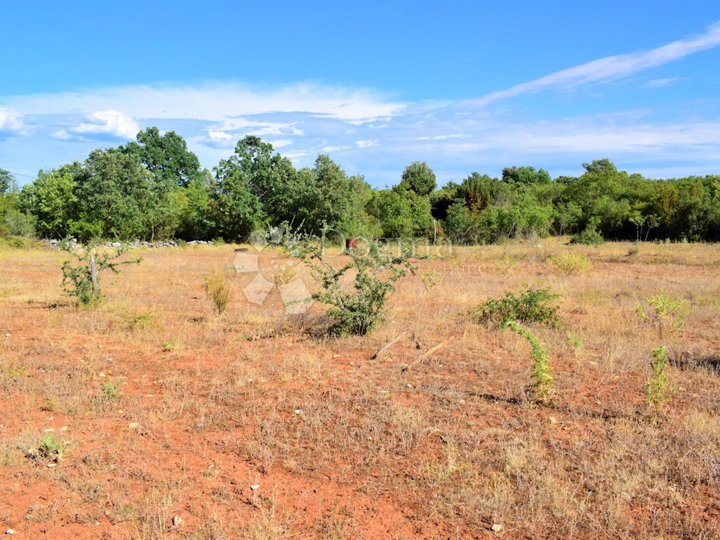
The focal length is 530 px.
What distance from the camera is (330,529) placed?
341cm

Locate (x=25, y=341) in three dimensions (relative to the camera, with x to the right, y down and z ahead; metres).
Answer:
(-5.10, 1.09, 8.03)

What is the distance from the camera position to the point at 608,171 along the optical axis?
44420 mm

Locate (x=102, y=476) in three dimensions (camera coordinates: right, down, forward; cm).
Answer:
(-197, 158, 402)

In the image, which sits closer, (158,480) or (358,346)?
(158,480)

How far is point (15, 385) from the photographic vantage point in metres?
5.93

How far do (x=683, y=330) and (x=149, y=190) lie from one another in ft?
109

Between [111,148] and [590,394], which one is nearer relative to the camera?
[590,394]

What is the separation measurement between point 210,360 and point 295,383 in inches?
64.2

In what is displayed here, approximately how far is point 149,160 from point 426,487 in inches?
2443

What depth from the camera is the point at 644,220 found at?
32261mm

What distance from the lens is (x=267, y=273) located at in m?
17.4

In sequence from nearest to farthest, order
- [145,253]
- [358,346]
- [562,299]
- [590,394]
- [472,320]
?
[590,394], [358,346], [472,320], [562,299], [145,253]

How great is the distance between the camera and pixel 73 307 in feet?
35.6

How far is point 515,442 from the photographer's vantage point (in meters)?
4.57

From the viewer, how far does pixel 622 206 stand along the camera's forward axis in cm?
3539

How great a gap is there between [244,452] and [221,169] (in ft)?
112

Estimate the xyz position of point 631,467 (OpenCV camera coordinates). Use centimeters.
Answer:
(213, 155, 413)

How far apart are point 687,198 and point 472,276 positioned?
2271cm

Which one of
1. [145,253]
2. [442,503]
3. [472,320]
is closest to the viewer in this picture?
[442,503]

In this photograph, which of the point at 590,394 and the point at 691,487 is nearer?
the point at 691,487

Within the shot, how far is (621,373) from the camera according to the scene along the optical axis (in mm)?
6569

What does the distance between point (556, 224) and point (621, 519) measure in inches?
1501
